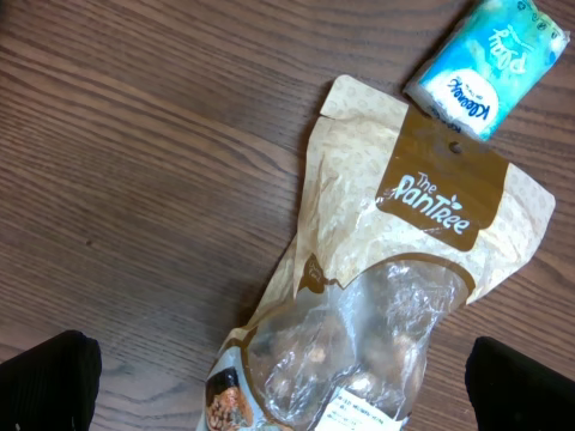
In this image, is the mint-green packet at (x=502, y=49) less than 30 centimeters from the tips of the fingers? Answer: yes
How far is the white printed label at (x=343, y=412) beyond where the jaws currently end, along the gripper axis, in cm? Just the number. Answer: 7.4
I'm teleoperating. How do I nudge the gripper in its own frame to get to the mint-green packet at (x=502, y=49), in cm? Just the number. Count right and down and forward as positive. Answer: (12.0, -6.1, 15.5)
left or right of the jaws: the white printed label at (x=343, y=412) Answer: right
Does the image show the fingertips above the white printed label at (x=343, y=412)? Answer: yes
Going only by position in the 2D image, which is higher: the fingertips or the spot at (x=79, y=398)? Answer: the fingertips
